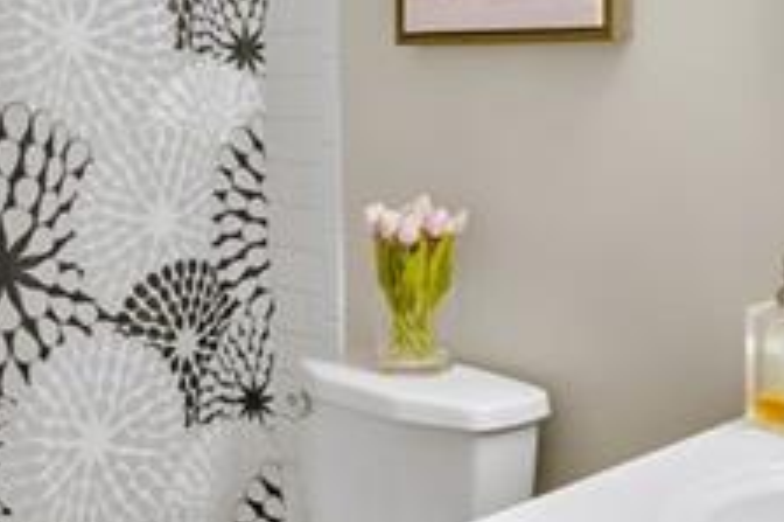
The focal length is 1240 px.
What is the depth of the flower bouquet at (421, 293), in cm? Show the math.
Edges: (413, 200), (435, 367)
Real size: about 24.9 cm
Size in pixels = sqrt((435 - 413)^2 + (367 - 200)^2) = 168 px
Distance from the camera = focal length * real size / size in pixels = 1240 * 24.9 / 168 = 183.8 cm
